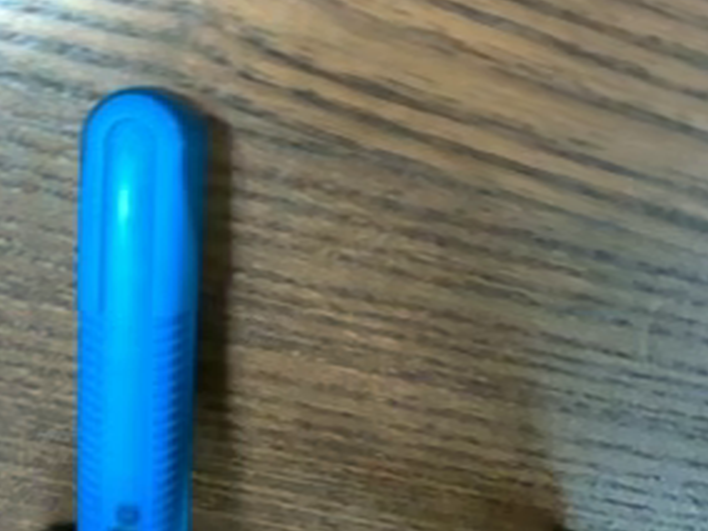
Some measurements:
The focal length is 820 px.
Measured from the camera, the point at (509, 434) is 9.1 cm away.
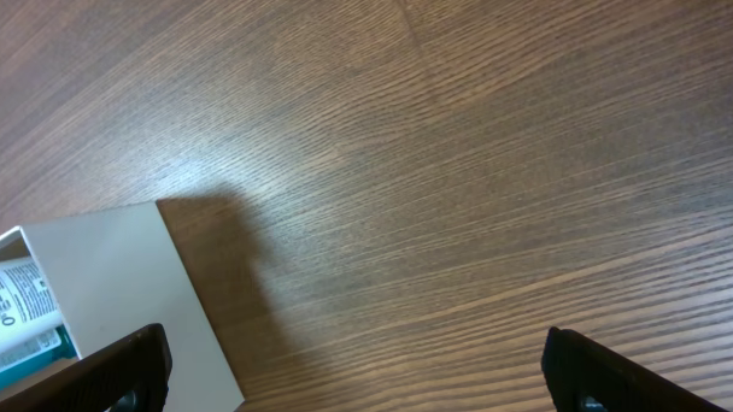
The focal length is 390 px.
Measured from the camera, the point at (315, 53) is 26.6 cm away.
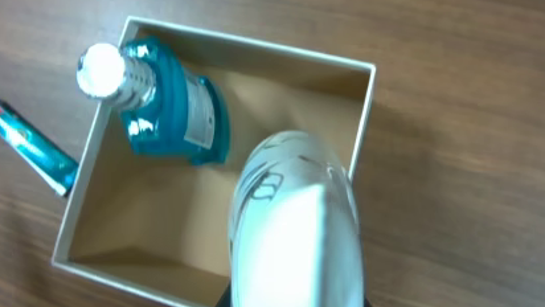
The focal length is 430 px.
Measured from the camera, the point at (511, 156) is 34.9 cm away.
